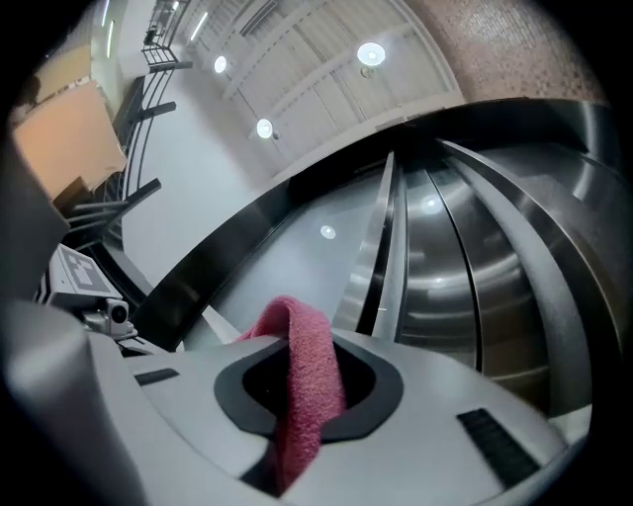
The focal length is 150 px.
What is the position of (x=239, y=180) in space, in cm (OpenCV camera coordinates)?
(-216.8, -207.6, 371.1)

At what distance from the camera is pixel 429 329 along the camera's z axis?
138 mm

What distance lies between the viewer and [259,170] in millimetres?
4202

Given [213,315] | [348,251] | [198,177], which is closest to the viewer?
[348,251]

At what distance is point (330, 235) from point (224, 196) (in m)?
4.029

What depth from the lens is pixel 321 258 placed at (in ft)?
1.273

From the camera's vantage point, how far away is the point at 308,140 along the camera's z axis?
357.4 cm

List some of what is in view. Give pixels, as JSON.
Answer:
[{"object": "cloth", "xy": [308, 371]}]

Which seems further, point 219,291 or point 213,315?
point 219,291

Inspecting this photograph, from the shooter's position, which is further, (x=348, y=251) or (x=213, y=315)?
(x=213, y=315)

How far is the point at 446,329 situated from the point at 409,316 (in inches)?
1.87

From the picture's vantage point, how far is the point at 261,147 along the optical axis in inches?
162.76

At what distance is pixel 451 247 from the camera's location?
19.6 centimetres

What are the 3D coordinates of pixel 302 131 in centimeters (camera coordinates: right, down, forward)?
(-38.9, -338.1, 345.6)

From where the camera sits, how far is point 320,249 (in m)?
0.427

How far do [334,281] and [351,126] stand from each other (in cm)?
416.4

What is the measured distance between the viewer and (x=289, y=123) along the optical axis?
336.6 centimetres
